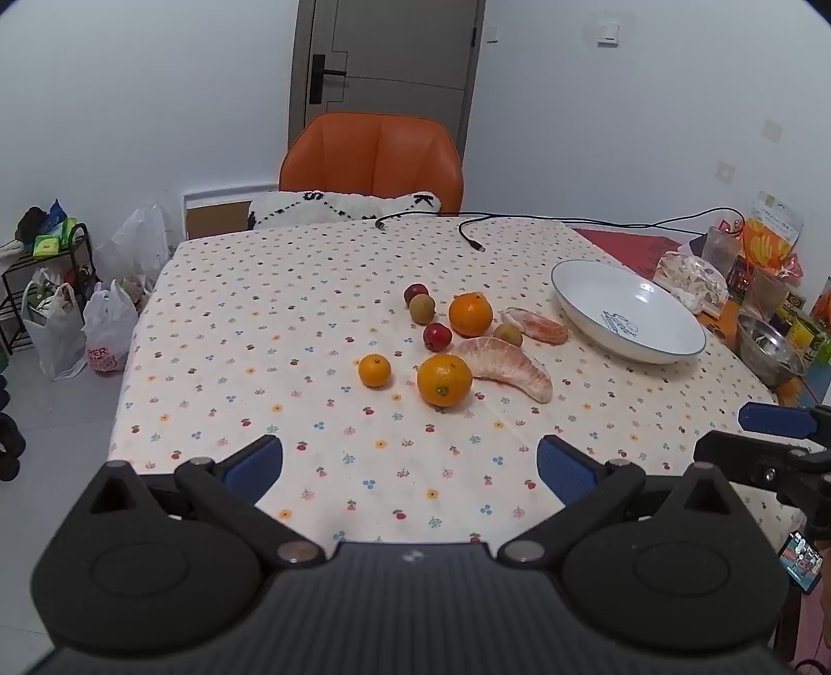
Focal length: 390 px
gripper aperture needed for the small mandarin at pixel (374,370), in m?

~0.025 m

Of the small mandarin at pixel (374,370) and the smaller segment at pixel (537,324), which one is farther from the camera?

the smaller segment

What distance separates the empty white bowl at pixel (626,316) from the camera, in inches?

~17.1 in

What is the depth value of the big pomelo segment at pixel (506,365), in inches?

~12.4 in

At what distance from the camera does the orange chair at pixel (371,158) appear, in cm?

~95.8 cm

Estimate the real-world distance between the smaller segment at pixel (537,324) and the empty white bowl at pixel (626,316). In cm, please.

~16.0 cm

